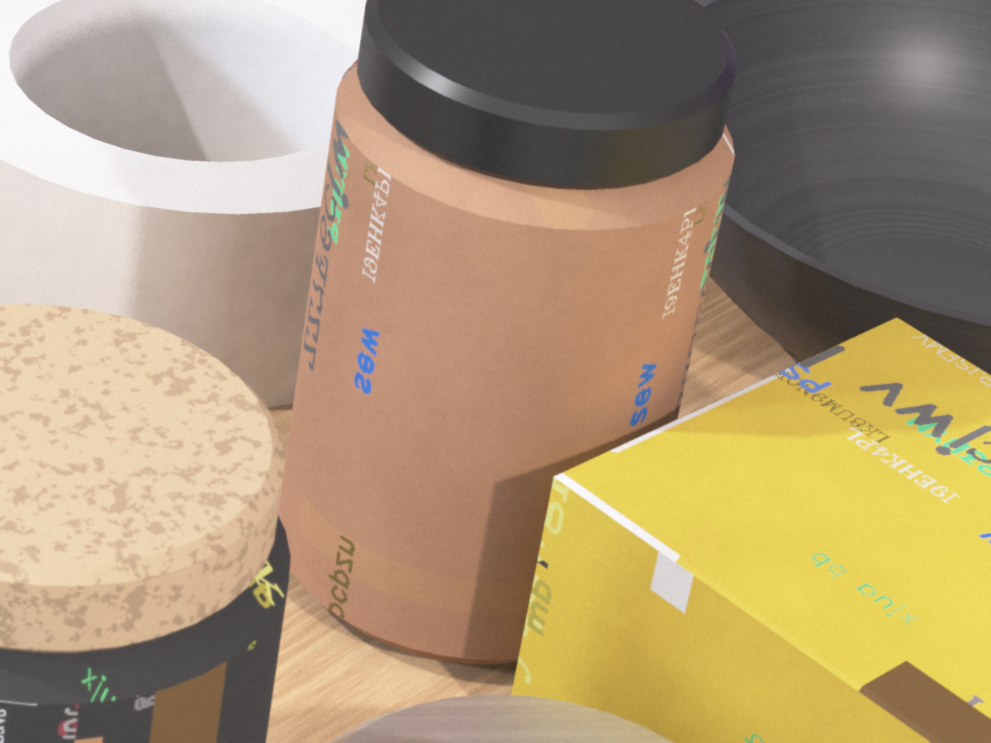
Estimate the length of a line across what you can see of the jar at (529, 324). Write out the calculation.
Real size ≈ 7.0 cm
Opposite edges: (309, 294), (692, 347)
Size in pixels = √((692 - 309)² + (347 - 294)²) = 387 px
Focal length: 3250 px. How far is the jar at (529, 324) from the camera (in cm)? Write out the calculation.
Depth = focal length · real size / size in pixels = 3250 · 7.0 / 387 = 58.8 cm
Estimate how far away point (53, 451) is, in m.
0.453
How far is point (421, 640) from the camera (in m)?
0.604
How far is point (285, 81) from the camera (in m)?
0.727
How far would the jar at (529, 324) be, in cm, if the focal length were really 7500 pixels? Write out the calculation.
Depth = focal length · real size / size in pixels = 7500 · 7.0 / 387 = 135.7 cm
